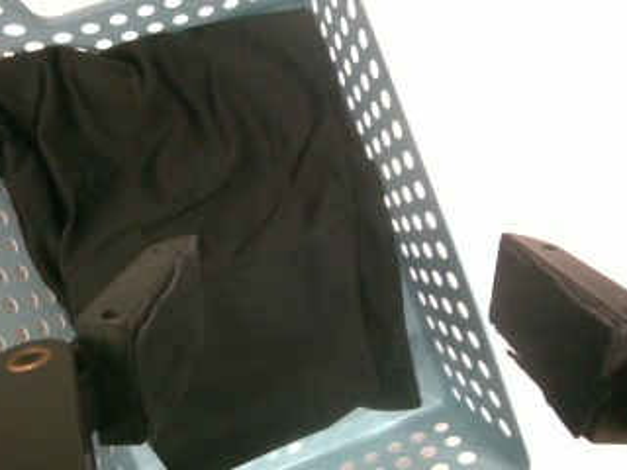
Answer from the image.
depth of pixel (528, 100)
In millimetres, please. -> 280
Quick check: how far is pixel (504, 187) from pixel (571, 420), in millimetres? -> 226
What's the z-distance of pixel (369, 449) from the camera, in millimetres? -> 259
